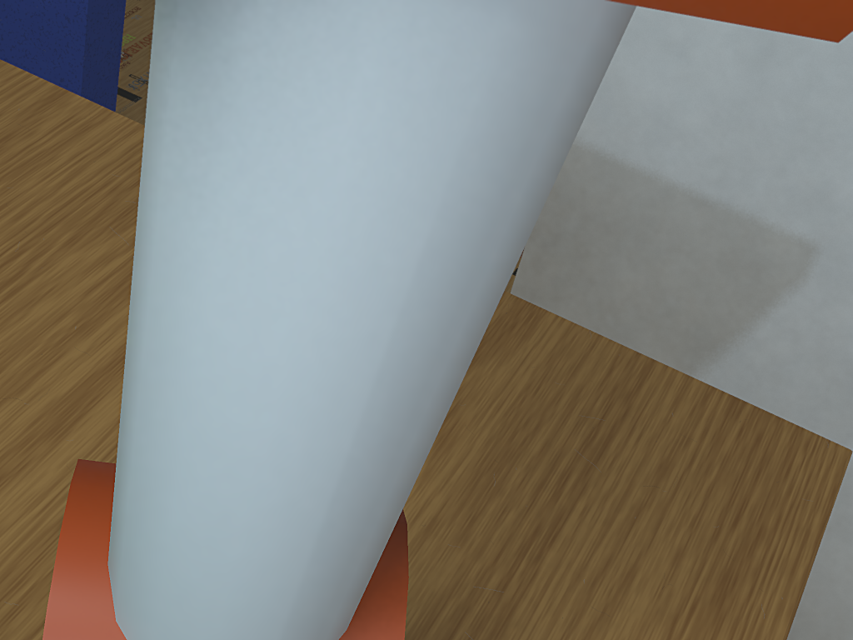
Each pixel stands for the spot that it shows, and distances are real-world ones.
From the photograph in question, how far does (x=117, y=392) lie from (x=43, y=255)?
11.8 cm

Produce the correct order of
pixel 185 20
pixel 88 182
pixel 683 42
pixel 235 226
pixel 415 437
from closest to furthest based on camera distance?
pixel 185 20
pixel 235 226
pixel 415 437
pixel 88 182
pixel 683 42

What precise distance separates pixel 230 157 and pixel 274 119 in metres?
0.014

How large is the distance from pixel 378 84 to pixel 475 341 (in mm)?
94

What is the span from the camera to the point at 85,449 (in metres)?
0.737

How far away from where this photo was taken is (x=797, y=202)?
1351mm

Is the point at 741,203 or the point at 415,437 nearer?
the point at 415,437

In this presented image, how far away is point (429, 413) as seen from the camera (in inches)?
11.47

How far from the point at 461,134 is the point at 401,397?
8.0 cm

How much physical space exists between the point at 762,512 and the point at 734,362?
67.5cm

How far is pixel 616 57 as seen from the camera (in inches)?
53.32

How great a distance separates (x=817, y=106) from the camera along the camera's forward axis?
4.254ft

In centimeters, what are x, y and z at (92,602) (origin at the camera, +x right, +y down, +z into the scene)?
(-9.1, 7.7, 40.6)

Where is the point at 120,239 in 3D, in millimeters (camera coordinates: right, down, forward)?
(-179, -47, 870)

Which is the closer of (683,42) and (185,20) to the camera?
(185,20)

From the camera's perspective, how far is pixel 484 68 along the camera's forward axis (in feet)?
0.634

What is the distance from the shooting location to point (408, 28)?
0.612ft

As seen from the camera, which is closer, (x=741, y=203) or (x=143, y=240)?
(x=143, y=240)

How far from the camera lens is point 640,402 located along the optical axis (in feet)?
2.809

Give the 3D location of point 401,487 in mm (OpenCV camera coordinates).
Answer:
(-6, 37, 325)

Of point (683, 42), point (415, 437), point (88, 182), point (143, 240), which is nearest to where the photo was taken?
point (143, 240)

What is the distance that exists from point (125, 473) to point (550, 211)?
3.774 feet

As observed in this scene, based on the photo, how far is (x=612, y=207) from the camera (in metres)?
1.436
